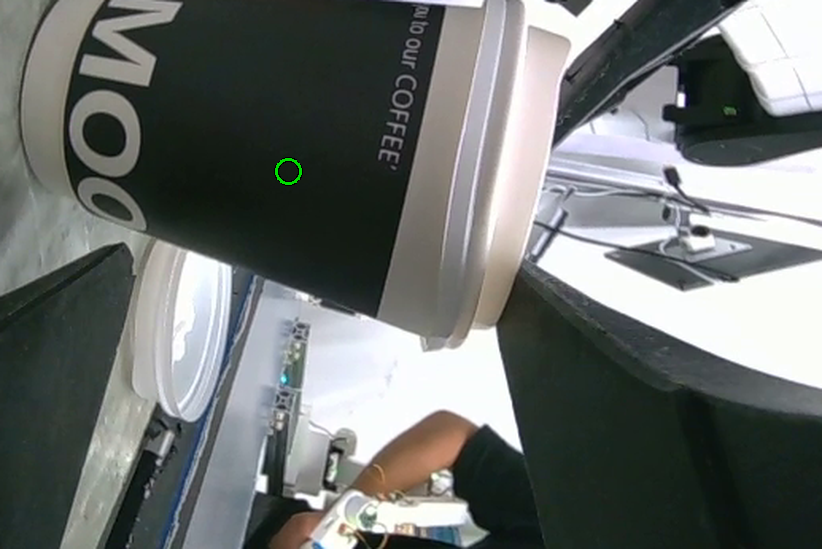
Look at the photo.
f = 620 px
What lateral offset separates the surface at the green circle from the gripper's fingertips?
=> Left by 0.3cm
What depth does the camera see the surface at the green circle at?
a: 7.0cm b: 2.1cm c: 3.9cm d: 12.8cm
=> d: 12.8cm
